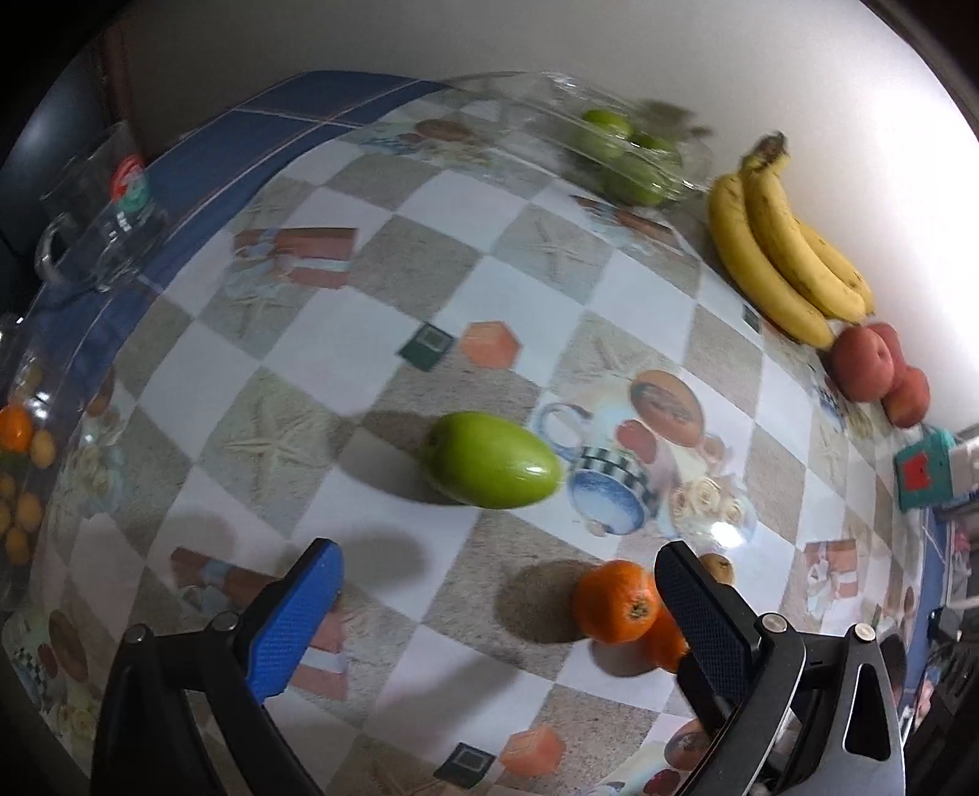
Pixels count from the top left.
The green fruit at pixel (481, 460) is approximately 3.4 cm in width.
